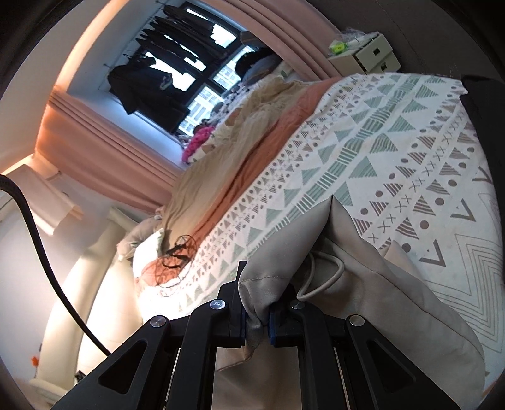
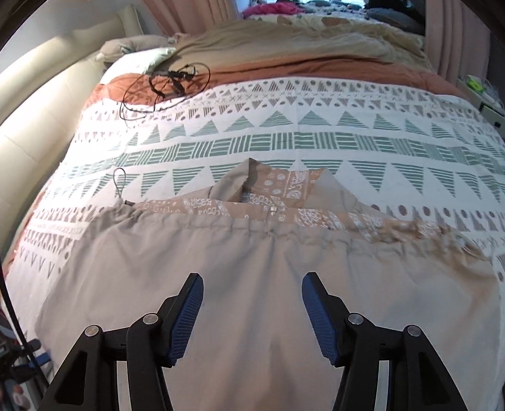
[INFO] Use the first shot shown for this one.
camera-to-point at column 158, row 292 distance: 89 cm
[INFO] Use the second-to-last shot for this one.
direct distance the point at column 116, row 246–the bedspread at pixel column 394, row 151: 184 cm
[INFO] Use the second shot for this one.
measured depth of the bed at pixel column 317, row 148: 35 cm
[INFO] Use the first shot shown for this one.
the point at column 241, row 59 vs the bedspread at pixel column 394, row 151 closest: the bedspread at pixel column 394, row 151
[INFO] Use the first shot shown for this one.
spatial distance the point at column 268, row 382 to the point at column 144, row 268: 117 cm
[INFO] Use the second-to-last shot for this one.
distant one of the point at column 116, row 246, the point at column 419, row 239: the point at column 116, row 246
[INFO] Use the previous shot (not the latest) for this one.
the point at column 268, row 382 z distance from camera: 9 cm
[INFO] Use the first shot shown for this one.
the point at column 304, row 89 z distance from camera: 83 cm
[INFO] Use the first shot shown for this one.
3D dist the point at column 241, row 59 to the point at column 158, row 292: 197 cm
